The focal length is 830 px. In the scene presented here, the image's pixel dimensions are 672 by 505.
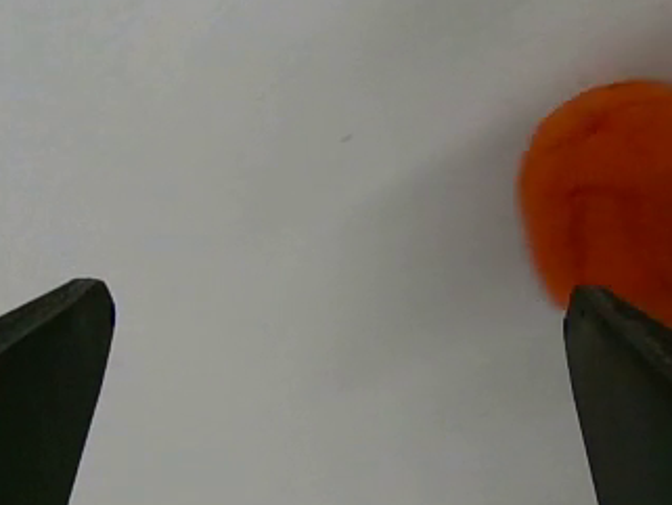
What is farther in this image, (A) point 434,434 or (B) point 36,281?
(B) point 36,281

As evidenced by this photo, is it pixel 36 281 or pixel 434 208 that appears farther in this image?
pixel 36 281

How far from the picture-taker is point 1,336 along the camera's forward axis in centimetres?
11.6

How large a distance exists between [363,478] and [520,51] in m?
0.199

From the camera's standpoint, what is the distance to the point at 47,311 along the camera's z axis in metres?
0.128

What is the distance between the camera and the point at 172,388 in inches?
14.76

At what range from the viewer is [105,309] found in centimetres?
15.3

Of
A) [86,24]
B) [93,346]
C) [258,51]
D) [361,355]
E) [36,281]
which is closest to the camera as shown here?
[93,346]

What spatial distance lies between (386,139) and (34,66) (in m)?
0.143

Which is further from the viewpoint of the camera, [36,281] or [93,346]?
[36,281]

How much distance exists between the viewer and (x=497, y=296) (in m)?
0.286

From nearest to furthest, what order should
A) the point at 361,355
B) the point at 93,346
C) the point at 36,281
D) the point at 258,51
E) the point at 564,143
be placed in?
the point at 93,346, the point at 564,143, the point at 258,51, the point at 361,355, the point at 36,281

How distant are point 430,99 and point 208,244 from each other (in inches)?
4.45

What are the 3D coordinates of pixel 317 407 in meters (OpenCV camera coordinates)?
(-0.007, 0.064, 0.346)

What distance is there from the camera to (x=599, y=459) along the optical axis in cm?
13.0

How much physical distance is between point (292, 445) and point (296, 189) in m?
0.126

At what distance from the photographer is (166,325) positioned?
0.357m

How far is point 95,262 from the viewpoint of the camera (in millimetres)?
355

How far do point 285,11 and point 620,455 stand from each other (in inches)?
7.45

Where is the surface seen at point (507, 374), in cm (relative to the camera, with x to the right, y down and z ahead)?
(6.3, 4.4, 30.0)

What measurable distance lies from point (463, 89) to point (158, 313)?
0.564ft

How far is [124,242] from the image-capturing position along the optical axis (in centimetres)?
34.2

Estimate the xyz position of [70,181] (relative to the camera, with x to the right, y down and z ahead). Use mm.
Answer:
(-108, -29, 337)
